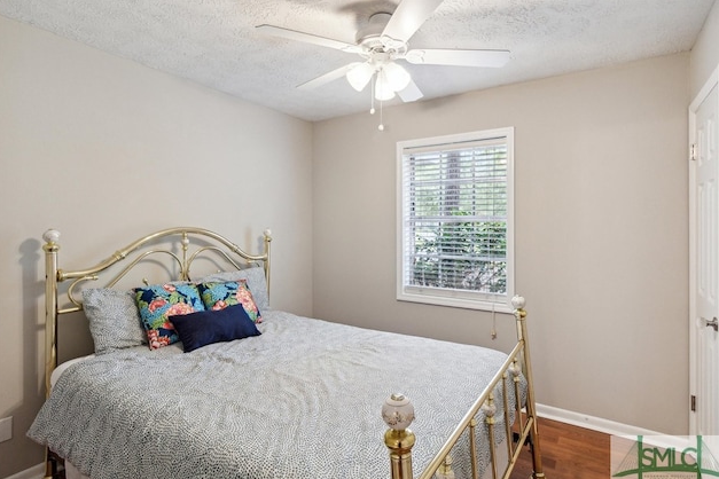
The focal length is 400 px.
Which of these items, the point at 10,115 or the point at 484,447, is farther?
the point at 10,115

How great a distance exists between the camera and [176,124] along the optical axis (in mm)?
2993

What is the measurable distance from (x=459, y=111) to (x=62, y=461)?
352 centimetres

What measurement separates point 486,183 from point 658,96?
4.05 feet

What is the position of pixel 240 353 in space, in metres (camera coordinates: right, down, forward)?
(-0.68, 0.65, 2.28)

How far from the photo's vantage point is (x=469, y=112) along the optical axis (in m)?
3.31

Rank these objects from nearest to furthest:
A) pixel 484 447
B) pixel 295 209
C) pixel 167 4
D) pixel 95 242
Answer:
1. pixel 484 447
2. pixel 167 4
3. pixel 95 242
4. pixel 295 209

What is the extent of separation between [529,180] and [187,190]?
261 cm

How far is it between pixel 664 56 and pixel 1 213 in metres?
4.05

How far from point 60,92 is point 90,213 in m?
0.74

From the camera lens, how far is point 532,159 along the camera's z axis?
3060 millimetres

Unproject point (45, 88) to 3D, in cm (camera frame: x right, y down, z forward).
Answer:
(-183, -88, 235)

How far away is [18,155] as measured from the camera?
223cm

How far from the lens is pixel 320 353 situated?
2.30m

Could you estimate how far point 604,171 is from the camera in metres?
2.79

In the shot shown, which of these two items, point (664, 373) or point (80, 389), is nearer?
point (80, 389)

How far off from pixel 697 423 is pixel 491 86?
2635mm

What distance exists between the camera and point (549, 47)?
250 cm

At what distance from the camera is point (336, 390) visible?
69.5 inches

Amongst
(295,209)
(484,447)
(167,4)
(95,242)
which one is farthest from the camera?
(295,209)

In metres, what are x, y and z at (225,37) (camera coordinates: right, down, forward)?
(-0.80, -1.20, 2.39)

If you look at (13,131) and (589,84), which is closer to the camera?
(13,131)

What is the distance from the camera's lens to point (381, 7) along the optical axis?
2034 millimetres
